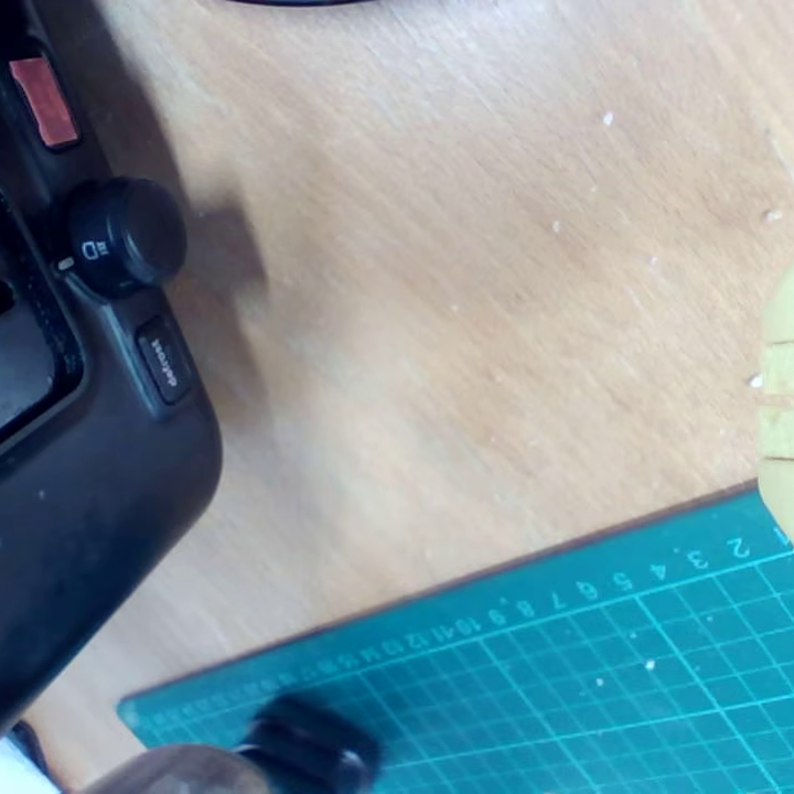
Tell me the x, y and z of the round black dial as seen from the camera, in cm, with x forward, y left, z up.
22.6, 5.1, 5.0

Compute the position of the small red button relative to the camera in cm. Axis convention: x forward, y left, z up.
22.9, 7.3, 8.7

